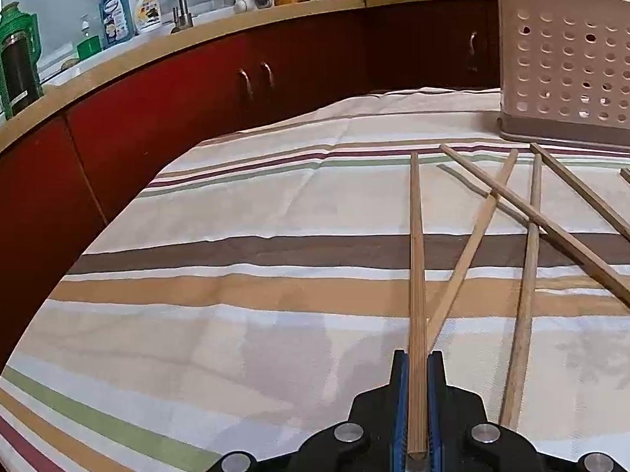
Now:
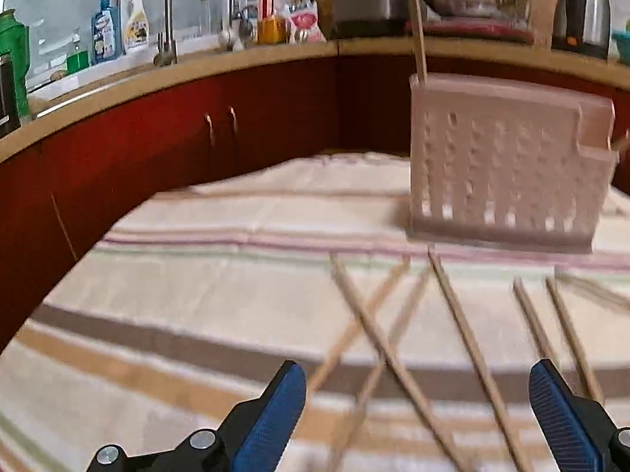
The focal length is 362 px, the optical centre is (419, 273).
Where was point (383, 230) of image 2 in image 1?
[476, 134]
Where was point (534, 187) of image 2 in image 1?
[623, 82]
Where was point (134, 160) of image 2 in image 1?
[167, 120]
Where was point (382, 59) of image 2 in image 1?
[413, 8]
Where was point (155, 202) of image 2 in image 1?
[201, 147]
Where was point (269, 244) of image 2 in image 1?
[355, 153]
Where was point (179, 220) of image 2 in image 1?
[237, 152]
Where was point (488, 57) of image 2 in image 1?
out of view
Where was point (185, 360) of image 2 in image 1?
[285, 261]
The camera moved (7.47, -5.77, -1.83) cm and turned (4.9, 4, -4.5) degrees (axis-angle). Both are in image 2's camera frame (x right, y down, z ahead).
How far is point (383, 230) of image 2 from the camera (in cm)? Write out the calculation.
Match in image 1: (476, 134)
Lens distortion: too large to triangulate
Estimated depth ≈ 35.4 cm
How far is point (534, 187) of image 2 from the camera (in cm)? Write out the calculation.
Match in image 1: (623, 82)
Lens distortion: too large to triangulate
Estimated depth ≈ 29.2 cm
